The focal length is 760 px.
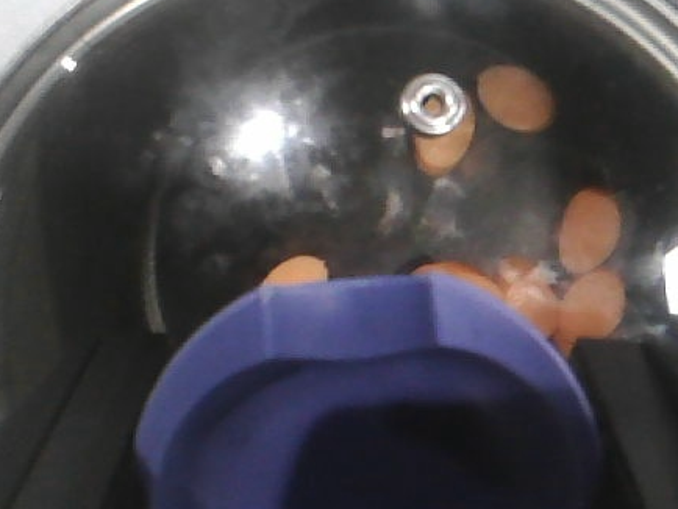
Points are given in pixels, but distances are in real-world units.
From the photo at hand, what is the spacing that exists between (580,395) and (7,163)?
114 mm

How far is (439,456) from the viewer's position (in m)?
0.09

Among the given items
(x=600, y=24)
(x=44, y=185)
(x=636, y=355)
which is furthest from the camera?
(x=44, y=185)

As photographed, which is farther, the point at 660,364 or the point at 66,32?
the point at 66,32

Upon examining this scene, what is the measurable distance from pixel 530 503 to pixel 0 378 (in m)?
0.12

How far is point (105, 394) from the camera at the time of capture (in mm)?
91

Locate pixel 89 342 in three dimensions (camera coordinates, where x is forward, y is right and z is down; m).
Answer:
(0.101, -0.032, 0.011)

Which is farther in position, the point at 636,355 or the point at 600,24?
the point at 600,24

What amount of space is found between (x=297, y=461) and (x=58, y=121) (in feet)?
0.30

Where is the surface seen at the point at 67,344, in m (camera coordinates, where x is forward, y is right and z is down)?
(0.183, -0.063, 0.021)

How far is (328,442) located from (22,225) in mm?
97

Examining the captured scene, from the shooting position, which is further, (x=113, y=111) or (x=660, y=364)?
(x=113, y=111)

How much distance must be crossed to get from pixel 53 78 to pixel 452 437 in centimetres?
10.0

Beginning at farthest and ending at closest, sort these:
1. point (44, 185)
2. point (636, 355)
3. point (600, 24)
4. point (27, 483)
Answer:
1. point (44, 185)
2. point (600, 24)
3. point (636, 355)
4. point (27, 483)

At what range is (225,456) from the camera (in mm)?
89

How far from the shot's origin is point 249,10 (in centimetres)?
14.7

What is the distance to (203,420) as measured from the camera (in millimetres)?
87

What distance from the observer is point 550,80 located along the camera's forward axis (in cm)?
16.0

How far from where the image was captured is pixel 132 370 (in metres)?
0.10

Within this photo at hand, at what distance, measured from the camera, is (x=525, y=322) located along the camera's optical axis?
8.7cm

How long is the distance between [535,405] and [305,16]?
9.6 centimetres

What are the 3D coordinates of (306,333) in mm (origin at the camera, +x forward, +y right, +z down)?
(84, -3, 9)

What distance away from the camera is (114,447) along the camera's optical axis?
0.08m
